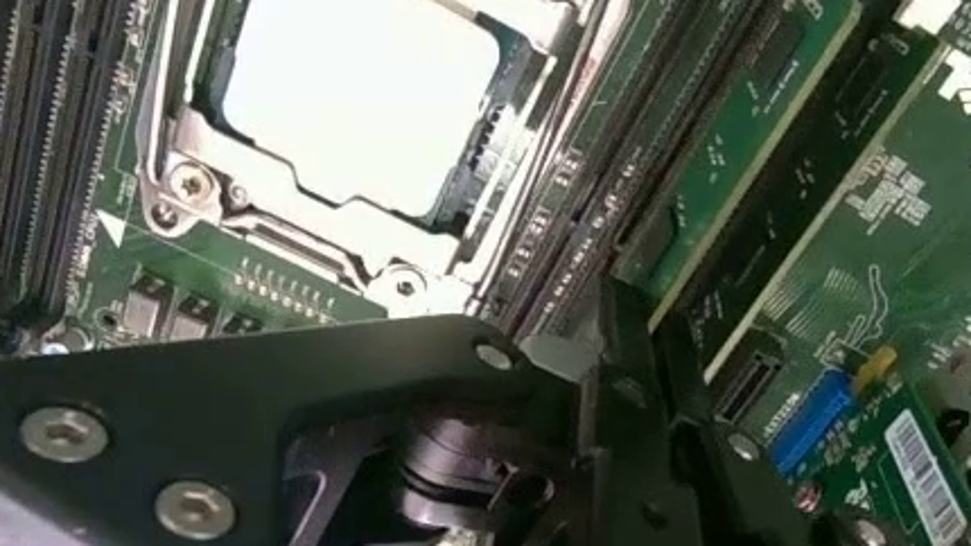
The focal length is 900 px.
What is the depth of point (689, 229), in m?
0.162
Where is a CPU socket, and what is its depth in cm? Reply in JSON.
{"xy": [407, 19], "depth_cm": 15.5}
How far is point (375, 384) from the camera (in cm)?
9.9
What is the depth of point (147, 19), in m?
0.163
